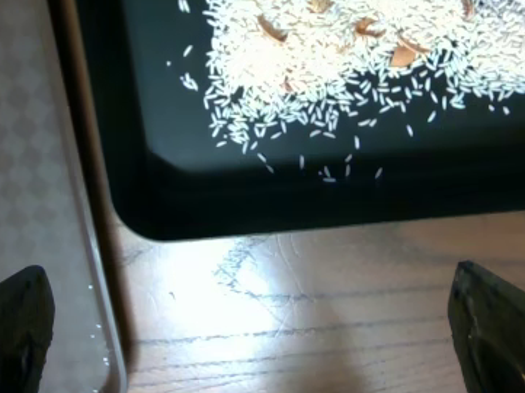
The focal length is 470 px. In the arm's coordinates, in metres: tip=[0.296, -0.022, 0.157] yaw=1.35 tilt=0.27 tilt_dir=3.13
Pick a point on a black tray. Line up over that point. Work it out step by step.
Black tray: pixel (486, 162)
Going straight down, the gripper lands at: (260, 145)
Error right in the picture ≈ 0.123 m
Error up in the picture ≈ -0.008 m
Picture right, in the arm's axes = (cos(yaw), sin(yaw)) = (cos(1.35), sin(1.35)) = (0.219, 0.976)
Picture up, in the arm's axes = (-sin(yaw), cos(yaw)) = (-0.976, 0.219)
Move = error right × picture right + error up × picture up = 0.123 × (0.219, 0.976) + (-0.008) × (-0.976, 0.219) = (0.035, 0.118) m
Target = tip + move = (0.296, -0.022) + (0.035, 0.118) = (0.331, 0.096) m
Distance to move = √(0.035² + 0.118²) = 0.123 m
Lined up before the move (within 0.02 m)? 0.123 ≥ 0.02, so no
